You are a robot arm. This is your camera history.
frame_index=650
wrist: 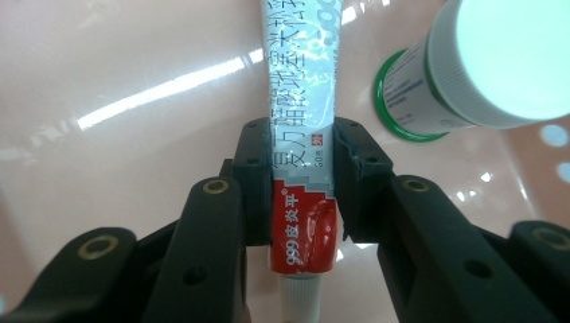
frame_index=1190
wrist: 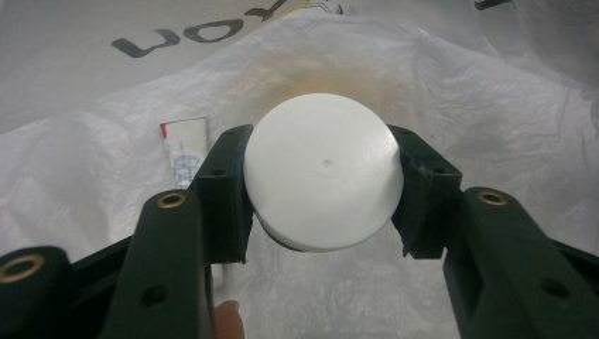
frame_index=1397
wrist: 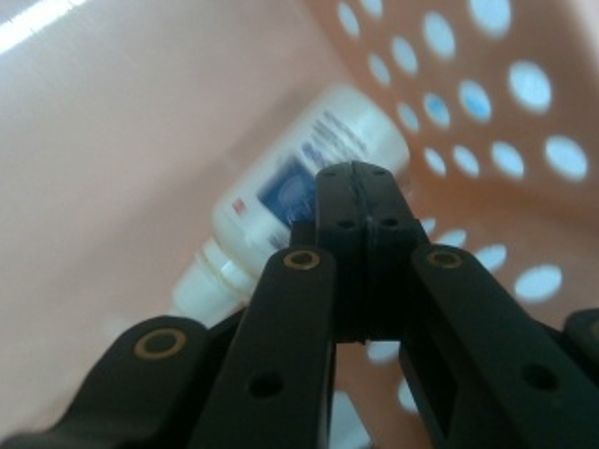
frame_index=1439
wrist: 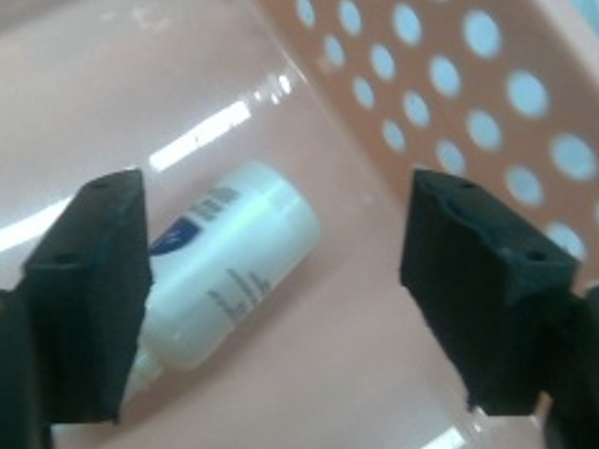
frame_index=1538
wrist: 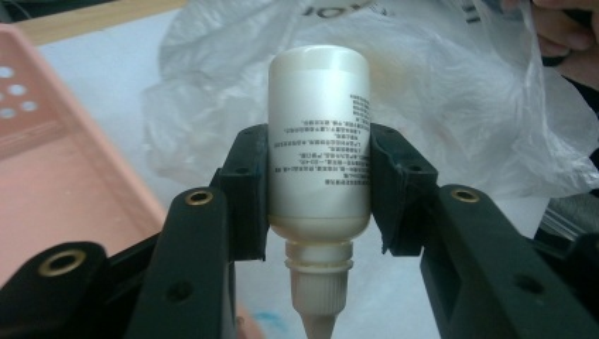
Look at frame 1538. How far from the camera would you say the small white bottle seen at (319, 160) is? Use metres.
0.092 metres
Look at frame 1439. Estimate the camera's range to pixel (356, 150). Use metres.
0.177 metres
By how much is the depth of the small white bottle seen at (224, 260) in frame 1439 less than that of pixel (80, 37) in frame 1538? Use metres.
0.203 metres
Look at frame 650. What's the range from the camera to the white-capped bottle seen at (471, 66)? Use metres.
0.068 metres
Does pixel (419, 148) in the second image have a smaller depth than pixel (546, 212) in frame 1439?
yes
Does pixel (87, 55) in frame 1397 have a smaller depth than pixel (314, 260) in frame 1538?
no
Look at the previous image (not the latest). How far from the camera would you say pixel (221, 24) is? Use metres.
0.181 metres
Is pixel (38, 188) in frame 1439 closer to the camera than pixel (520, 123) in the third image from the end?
no
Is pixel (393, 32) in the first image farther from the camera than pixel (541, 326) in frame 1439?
yes
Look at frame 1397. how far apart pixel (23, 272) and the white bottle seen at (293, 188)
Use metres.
0.086 metres
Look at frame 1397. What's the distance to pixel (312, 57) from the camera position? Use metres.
0.126 metres
